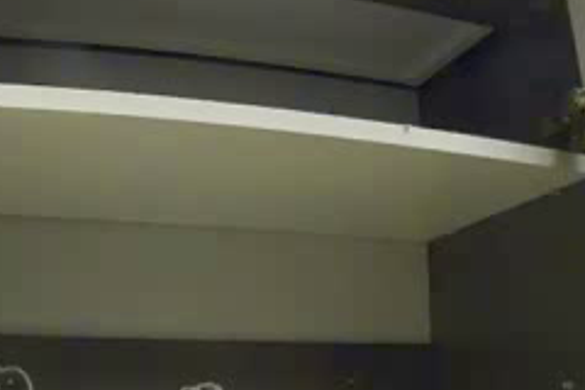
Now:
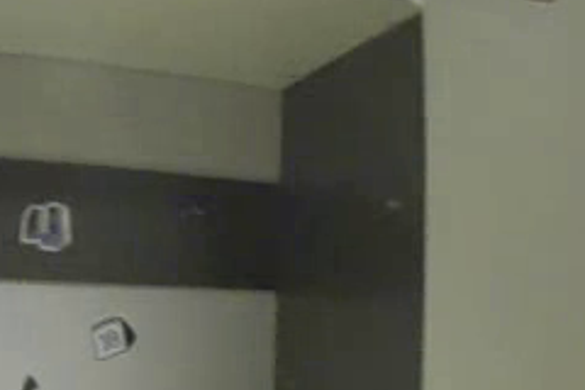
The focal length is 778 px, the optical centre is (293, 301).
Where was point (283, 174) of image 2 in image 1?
[435, 332]
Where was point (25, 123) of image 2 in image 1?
[168, 295]
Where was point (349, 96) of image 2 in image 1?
[510, 259]
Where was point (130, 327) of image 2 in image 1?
out of view
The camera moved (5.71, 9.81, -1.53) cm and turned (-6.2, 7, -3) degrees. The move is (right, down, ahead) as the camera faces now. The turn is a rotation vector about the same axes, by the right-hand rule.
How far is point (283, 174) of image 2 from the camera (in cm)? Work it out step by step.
In image 1: (435, 332)
Lens distortion: too large to triangulate
Depth by eye ≈ 77.4 cm
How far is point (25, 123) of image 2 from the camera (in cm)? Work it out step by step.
In image 1: (168, 295)
Lens distortion: too large to triangulate
Depth by eye ≈ 66.3 cm
